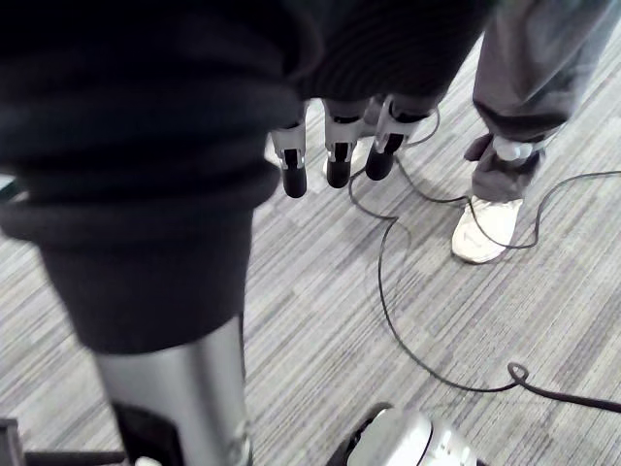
Please report the distance between the lens and the surface at (x=39, y=405).
About 0.646 meters.
I wonder if the surface at (x=25, y=334) is further away from the camera than the surface at (x=95, y=397).
Yes.
Looking at this photo, what's the depth of the surface at (x=414, y=289)?
About 0.645 meters.
